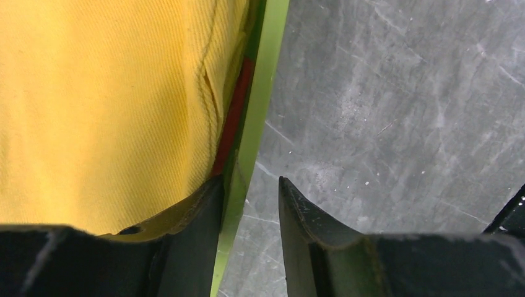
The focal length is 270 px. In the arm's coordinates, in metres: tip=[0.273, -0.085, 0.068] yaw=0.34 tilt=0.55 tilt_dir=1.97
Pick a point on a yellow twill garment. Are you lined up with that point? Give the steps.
Yellow twill garment: at (119, 68)
Spot straight below the gripper: (250, 181)
Gap right in the image ≈ -0.064 m
Gap up in the image ≈ 0.060 m
Image right, in the arm's axes = (cos(yaw), sin(yaw)) = (cos(0.34), sin(0.34)) = (0.943, 0.333)
Image up, in the arm's axes = (-sin(yaw), cos(yaw)) = (-0.333, 0.943)
Move = gap right · image right + gap up · image up = -0.064 · (0.943, 0.333) + 0.060 · (-0.333, 0.943) = (-0.080, 0.035) m
Goal = tip + move = (0.273, -0.085) + (-0.080, 0.035) = (0.193, -0.050) m
Length of the move = √((-0.080)² + 0.035²) = 0.087 m
Lined up (within 0.02 m)? 0.087 ≥ 0.02, so no
